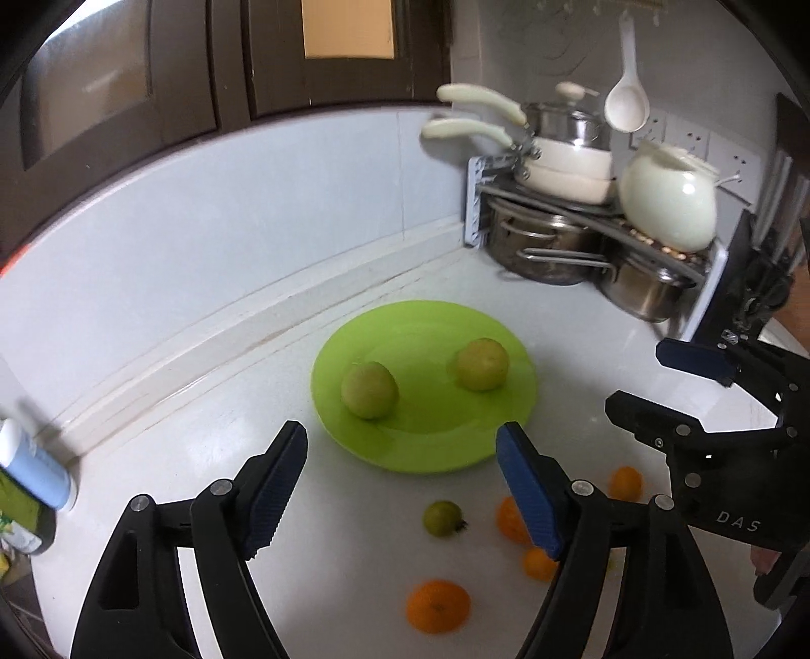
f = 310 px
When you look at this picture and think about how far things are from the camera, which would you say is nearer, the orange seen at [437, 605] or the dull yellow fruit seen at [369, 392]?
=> The orange.
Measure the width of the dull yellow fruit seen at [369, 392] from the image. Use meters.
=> 0.050 m.
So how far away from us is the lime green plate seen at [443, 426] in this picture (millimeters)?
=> 270 mm.
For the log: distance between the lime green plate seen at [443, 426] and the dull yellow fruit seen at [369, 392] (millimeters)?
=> 74 mm.
